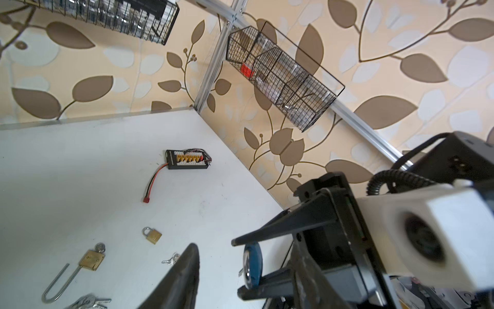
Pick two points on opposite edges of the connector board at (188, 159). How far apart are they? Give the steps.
Physical size ~ 14.0 cm
Edge pixels: (166, 159), (207, 159)
Apparent size = 207 - 166 = 41 px
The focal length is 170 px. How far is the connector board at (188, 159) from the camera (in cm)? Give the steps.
Depth = focal length * physical size / apparent size = 170 * 14.0 / 41 = 58.0 cm
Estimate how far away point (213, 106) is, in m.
0.880
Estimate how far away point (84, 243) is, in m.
0.349
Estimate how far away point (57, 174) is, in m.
0.399
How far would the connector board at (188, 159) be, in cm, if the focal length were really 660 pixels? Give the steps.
Depth = focal length * physical size / apparent size = 660 * 14.0 / 41 = 225.4 cm
